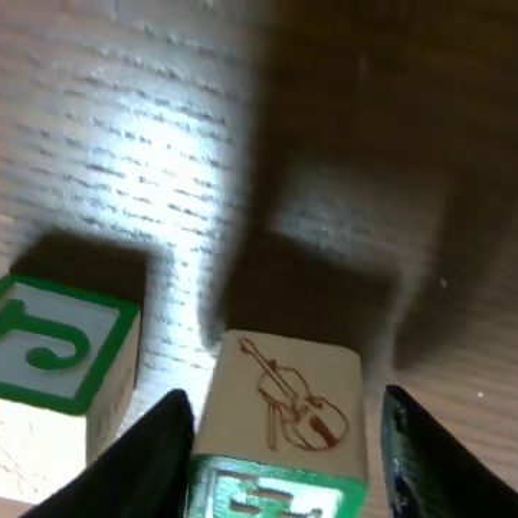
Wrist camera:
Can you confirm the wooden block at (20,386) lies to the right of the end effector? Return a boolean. false
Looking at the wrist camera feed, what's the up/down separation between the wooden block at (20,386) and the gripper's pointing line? 0.8in up
